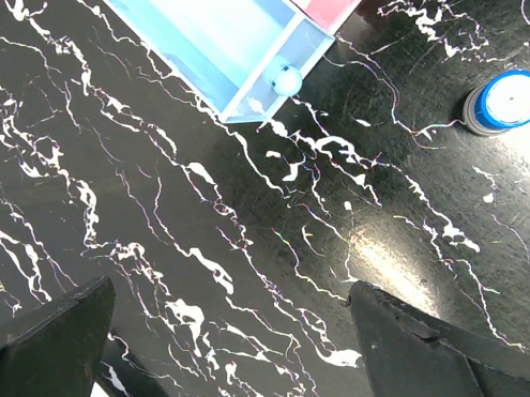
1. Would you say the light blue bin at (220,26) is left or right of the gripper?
It's left for the light blue bin.
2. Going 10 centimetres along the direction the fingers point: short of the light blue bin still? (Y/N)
Y.
